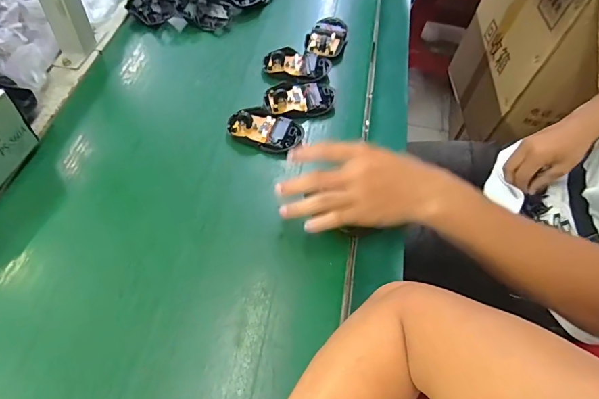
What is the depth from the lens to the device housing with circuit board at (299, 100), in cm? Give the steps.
Edge pixels: (263, 100), (334, 100)
Actual size across the line of sight ≈ 9.5 cm
Size in the image = 334 - 263 = 71 px
Focal length ≈ 390 px
Distance = focal length * actual size / size in the image = 390 * 9.5 / 71 = 52.2 cm
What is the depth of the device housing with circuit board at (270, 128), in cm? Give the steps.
Edge pixels: (228, 120), (301, 141)
Actual size across the line of sight ≈ 9.7 cm
Size in the image = sqrt((301 - 228)^2 + (141 - 120)^2) = 76 px
Distance = focal length * actual size / size in the image = 390 * 9.7 / 76 = 49.8 cm
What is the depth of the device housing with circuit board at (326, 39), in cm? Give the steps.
Edge pixels: (334, 17), (320, 56)
Actual size across the line of sight ≈ 6.4 cm
Size in the image = sqrt((334 - 320)^2 + (56 - 17)^2) = 41 px
Distance = focal length * actual size / size in the image = 390 * 6.4 / 41 = 60.9 cm
